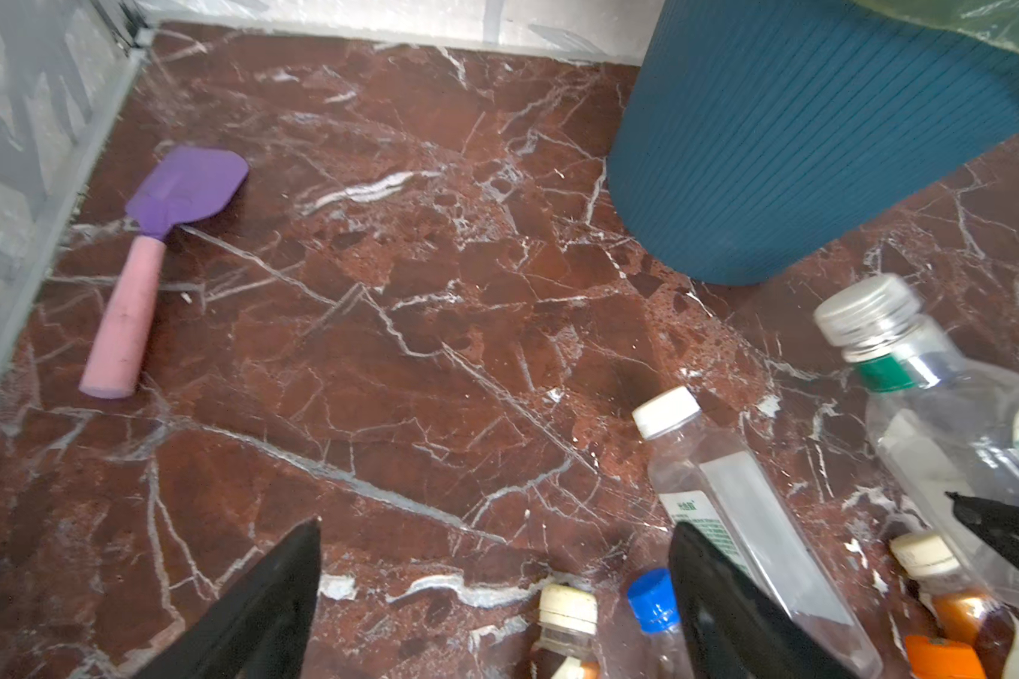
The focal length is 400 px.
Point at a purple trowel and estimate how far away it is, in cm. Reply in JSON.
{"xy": [186, 191], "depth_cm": 30.8}
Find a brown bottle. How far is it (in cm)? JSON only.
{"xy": [969, 615], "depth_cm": 24.8}
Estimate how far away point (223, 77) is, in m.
0.384
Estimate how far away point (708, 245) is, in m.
0.317
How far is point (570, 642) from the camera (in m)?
0.216
